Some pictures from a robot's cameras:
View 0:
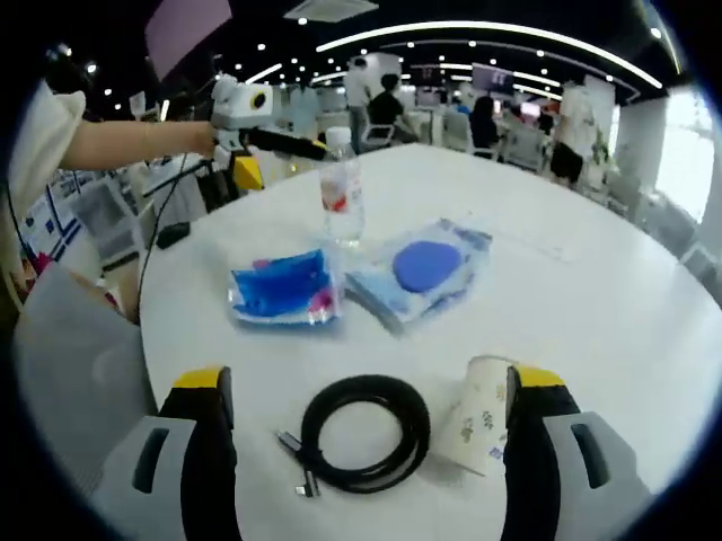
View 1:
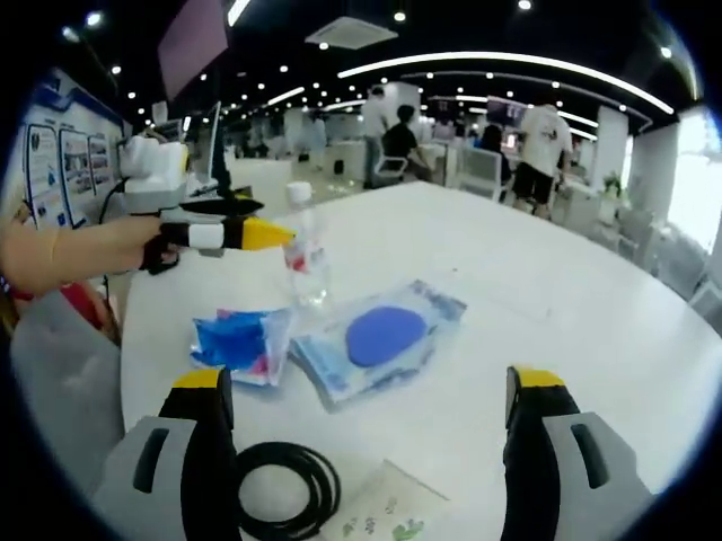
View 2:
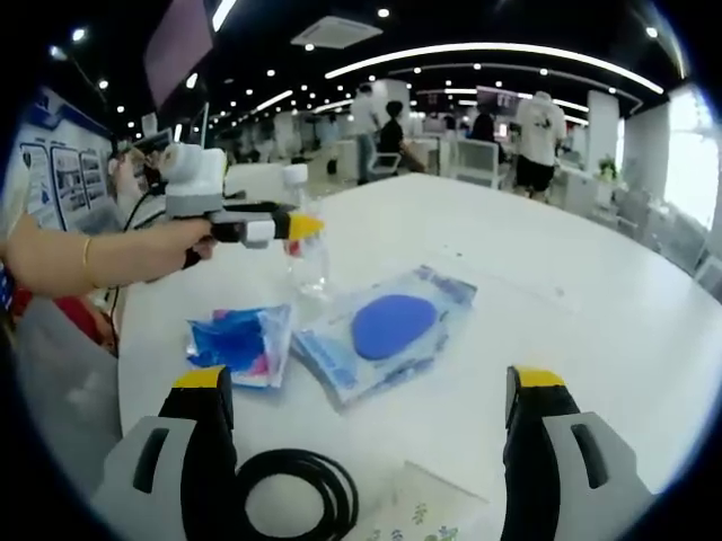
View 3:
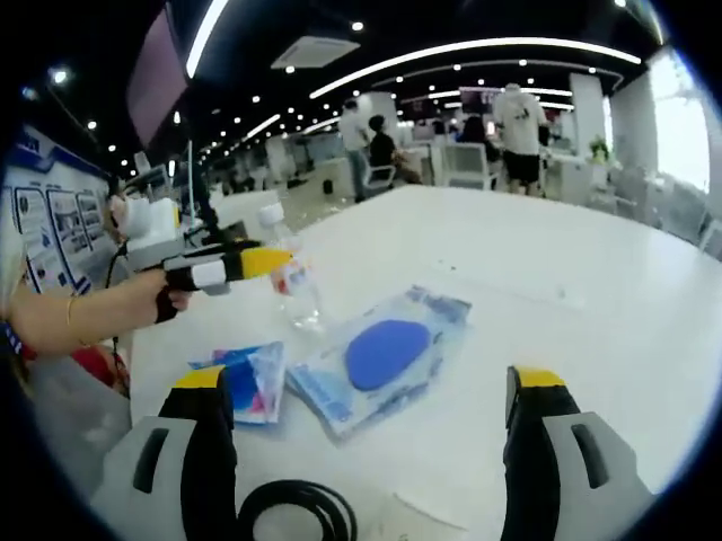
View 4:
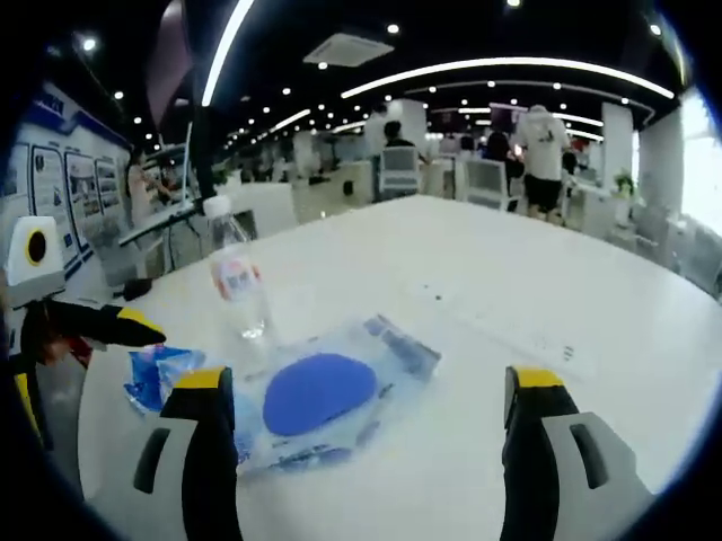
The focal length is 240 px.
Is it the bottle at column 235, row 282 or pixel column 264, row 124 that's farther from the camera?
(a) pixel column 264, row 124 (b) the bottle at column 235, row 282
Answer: (a)
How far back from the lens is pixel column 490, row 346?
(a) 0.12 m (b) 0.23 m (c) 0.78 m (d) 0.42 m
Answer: (b)
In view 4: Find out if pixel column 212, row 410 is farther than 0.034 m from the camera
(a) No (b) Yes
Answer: (b)
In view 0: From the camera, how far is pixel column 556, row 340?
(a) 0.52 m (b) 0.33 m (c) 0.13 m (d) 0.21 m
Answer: (d)
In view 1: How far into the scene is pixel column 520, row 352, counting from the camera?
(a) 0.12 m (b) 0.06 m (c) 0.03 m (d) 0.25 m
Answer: (d)
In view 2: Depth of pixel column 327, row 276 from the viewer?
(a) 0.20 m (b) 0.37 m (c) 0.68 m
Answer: (b)
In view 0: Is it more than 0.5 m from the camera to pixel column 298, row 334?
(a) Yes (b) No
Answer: (b)
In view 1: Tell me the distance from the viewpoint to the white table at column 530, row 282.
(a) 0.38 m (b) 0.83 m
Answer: (a)
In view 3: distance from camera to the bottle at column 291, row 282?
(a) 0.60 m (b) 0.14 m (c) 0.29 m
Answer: (c)
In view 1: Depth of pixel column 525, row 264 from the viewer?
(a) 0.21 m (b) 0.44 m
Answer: (b)
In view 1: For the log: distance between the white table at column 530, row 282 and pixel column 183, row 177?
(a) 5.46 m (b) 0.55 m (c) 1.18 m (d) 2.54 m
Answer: (b)
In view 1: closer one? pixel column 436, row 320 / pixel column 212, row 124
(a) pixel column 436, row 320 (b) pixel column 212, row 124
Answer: (a)
